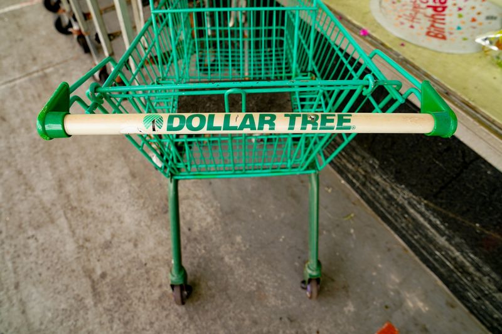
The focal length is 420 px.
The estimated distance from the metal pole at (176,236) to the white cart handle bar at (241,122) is 19 inches.
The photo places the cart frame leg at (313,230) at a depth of 40 inches.
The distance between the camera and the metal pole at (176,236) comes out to 39 inches.
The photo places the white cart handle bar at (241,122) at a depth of 23 inches.
